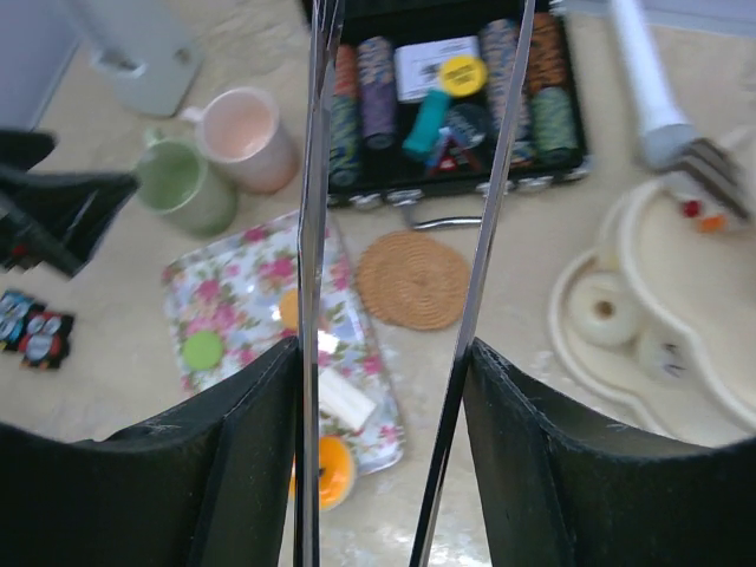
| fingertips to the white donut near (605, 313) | 356 mm |
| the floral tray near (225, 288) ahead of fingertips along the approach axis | 264 mm |
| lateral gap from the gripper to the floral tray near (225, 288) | left by 187 mm |
